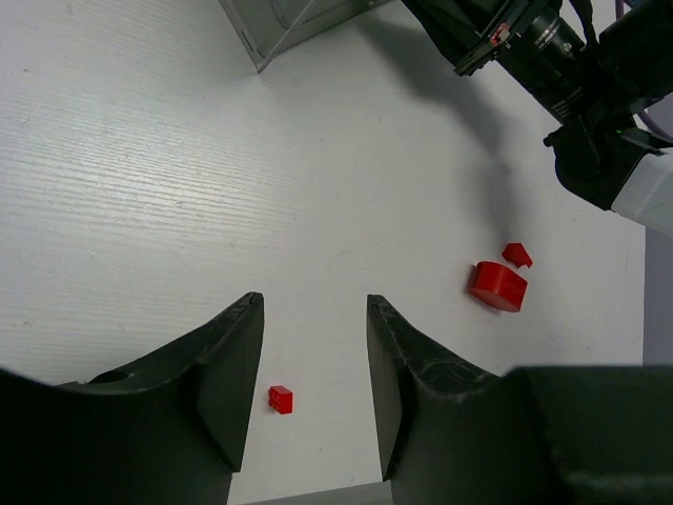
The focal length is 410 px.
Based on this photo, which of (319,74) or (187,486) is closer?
(187,486)

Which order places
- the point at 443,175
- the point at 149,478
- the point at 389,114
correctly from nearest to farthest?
the point at 149,478 < the point at 389,114 < the point at 443,175

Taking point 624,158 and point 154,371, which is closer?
point 154,371

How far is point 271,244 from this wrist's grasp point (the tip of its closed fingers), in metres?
0.196

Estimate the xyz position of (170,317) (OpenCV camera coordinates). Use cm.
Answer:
(-11.5, 4.4, 30.0)

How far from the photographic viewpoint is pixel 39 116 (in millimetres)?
265

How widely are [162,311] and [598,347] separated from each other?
1.861 ft

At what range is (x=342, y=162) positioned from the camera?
0.374 meters

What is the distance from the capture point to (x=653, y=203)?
321 mm

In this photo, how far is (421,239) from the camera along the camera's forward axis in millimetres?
416

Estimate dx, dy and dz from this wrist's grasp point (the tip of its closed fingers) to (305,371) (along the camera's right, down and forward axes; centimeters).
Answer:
(-1.4, 8.1, 20.1)

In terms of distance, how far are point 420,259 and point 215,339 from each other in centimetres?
33.8

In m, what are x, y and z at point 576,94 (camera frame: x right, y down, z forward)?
(0.216, -0.141, 0.356)

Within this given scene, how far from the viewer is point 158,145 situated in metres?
0.300

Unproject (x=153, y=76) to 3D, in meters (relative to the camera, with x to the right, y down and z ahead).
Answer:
(-0.128, -0.132, 0.299)

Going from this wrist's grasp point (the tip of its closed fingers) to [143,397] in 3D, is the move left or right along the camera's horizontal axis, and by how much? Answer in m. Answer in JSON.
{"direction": "left", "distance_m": 0.021}

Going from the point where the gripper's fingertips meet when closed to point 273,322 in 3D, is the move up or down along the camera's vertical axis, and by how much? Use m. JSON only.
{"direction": "down", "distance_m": 0.037}

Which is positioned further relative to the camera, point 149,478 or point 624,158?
point 624,158

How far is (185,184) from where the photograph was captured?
308 millimetres

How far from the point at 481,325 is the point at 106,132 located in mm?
398

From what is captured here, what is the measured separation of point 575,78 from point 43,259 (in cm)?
43.2

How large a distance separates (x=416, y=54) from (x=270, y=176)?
214 millimetres

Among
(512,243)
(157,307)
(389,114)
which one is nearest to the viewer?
(157,307)

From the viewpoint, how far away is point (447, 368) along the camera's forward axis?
0.080m

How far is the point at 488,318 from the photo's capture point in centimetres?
45.9

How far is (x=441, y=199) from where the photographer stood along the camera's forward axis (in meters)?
0.431

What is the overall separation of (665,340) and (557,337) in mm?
272
